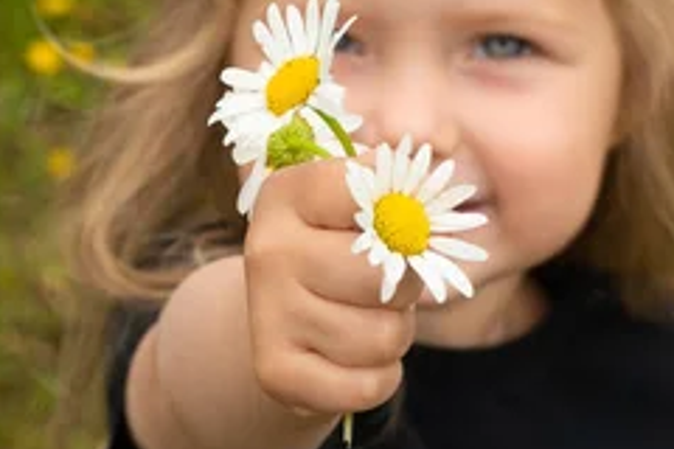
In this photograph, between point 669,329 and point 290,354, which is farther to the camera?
point 669,329

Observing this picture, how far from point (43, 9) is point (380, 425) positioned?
1.84 metres

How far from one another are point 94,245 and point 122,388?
164mm

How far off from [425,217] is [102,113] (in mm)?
761

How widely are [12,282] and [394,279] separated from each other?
1.74 m

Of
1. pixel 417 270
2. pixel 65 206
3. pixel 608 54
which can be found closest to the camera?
pixel 417 270

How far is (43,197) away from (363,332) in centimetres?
176

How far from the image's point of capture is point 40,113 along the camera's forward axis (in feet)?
8.67

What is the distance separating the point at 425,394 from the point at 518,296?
0.54 feet

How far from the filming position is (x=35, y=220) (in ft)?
8.84

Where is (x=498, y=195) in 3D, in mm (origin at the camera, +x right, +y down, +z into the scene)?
(115, -21, 1353)

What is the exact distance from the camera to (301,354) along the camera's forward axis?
100 cm

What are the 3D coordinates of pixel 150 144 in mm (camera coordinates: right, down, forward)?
(-153, -65, 1562)

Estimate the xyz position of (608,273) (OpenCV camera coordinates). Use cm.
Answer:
(23, 4, 163)

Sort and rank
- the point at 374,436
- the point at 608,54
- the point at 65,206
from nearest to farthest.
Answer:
the point at 374,436 < the point at 608,54 < the point at 65,206

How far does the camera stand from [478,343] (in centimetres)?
152

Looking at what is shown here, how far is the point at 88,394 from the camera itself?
5.58 feet

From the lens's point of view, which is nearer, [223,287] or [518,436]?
[223,287]

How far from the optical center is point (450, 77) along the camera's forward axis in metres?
1.32

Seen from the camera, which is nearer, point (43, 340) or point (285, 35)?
point (285, 35)

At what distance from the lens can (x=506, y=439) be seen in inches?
58.2

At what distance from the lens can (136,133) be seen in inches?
62.1

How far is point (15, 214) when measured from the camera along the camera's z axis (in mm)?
2708
